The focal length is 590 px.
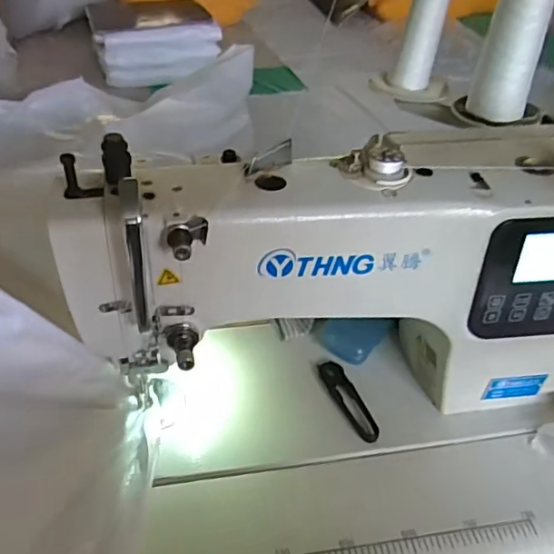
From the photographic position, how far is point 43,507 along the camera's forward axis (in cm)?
42.2

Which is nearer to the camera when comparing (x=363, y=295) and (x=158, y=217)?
(x=158, y=217)

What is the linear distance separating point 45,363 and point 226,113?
4.781 ft

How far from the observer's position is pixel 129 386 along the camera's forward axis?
540 mm

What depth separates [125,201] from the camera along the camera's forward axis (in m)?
0.359

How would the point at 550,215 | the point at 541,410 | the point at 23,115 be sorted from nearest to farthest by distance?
the point at 550,215 < the point at 541,410 < the point at 23,115

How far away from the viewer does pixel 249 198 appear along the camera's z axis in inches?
15.69

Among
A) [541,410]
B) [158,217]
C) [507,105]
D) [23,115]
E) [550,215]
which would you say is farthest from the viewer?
[23,115]

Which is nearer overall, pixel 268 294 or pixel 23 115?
pixel 268 294

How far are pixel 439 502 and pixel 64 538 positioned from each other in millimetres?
298

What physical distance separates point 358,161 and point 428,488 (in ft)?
0.901

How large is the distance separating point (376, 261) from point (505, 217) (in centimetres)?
9.2

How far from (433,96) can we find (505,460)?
1.858ft

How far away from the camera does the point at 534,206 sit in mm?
427

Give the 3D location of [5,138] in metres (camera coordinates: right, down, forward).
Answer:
(-0.947, -0.482, 2.060)

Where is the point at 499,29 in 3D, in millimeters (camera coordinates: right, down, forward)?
(280, -311, 785)

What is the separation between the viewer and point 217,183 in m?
0.416

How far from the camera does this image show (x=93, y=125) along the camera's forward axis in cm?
175.8

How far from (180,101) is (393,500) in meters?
1.465

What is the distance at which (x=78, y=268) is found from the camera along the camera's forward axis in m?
0.390

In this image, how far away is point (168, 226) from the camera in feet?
1.250

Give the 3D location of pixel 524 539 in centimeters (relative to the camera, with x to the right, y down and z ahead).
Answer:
(19.9, 21.1, 47.0)

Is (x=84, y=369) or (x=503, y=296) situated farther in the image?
(x=84, y=369)
